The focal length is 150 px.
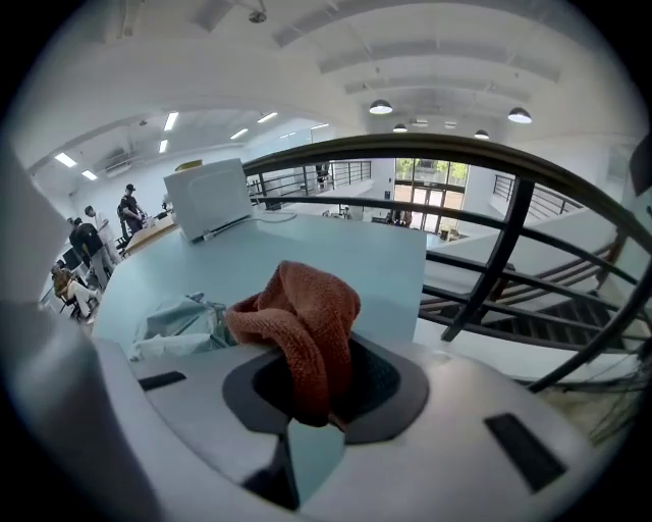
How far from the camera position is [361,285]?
23.9cm

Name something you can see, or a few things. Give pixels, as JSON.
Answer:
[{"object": "umbrella", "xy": [183, 321]}]

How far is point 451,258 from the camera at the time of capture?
49.4cm

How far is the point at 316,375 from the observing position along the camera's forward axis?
0.069 metres

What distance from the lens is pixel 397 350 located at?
7.1 cm

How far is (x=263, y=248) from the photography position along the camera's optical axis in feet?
1.246

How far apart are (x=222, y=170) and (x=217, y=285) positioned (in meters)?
0.461

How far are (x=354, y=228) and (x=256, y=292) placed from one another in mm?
301

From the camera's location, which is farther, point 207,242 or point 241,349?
point 207,242

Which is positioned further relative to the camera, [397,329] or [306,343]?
[397,329]

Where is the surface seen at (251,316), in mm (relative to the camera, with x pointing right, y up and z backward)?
(-47, -36, -84)

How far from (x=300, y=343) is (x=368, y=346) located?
1.47 inches

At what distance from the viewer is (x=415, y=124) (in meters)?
3.754

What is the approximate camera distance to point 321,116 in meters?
3.303

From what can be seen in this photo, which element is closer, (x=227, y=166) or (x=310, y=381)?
(x=310, y=381)

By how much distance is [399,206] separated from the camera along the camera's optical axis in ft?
1.612

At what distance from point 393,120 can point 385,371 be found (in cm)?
651.0

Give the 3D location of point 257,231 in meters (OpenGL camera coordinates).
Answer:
(-0.237, 0.083, -0.478)
